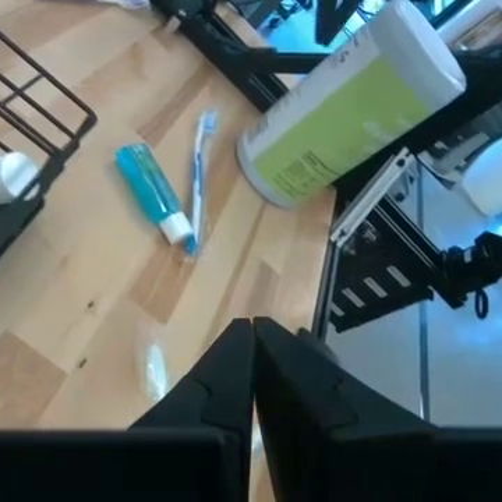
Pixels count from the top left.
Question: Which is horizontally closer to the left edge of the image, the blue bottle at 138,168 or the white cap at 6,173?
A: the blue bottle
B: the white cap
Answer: B: the white cap

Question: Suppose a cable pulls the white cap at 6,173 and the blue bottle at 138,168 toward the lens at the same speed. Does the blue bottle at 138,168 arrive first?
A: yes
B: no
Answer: B: no

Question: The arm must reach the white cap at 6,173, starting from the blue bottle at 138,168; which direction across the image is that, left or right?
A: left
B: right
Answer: A: left

